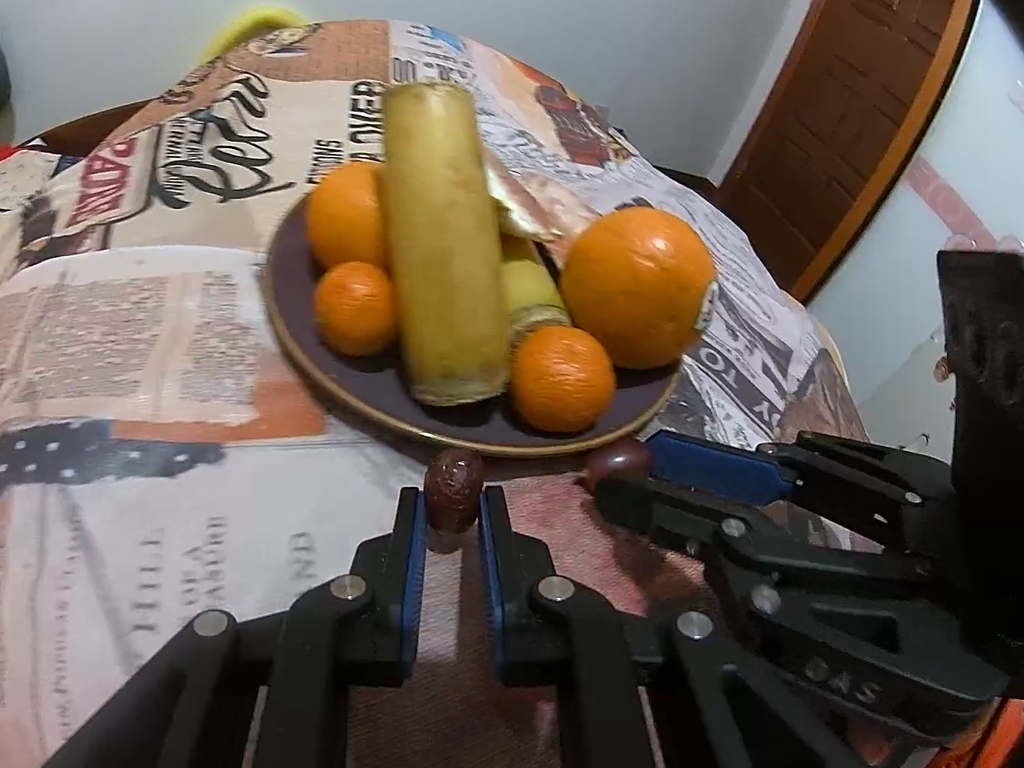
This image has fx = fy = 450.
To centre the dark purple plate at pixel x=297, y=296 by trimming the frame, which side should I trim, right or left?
Right
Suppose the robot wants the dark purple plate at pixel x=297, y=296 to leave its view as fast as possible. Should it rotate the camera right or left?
Right
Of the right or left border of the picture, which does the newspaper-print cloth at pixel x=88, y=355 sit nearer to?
Left
